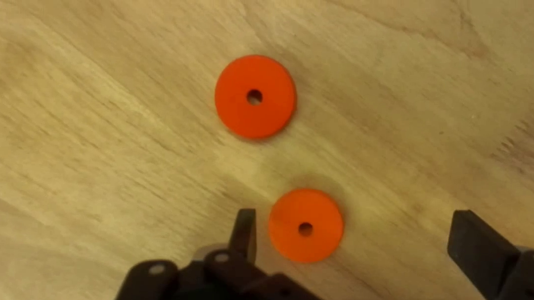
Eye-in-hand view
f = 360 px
The width of the small red-orange disc located at <255, 89> is 0.036 m.
